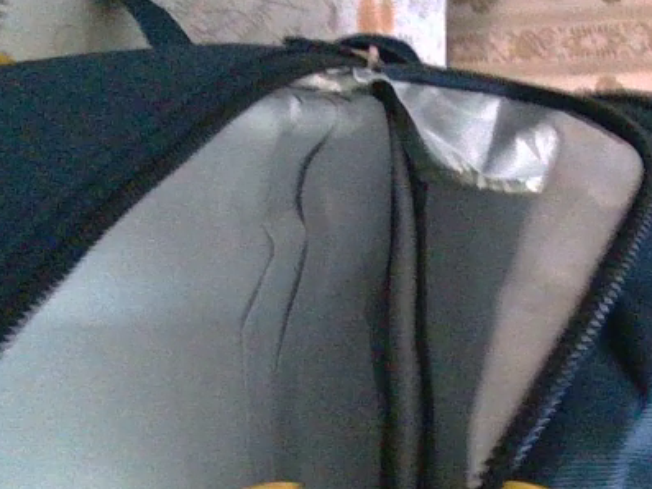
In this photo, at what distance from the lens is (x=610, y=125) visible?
158 millimetres

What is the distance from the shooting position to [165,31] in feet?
0.897

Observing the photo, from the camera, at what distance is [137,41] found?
10.45 inches

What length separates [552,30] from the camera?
67.2 centimetres

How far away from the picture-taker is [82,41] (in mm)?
241

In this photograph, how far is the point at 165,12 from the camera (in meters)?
0.277

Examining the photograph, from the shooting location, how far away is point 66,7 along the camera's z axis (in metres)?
0.234

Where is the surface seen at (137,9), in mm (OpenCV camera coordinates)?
(-74, -92, 262)

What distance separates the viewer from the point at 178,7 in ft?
0.941

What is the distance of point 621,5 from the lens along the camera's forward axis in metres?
0.640
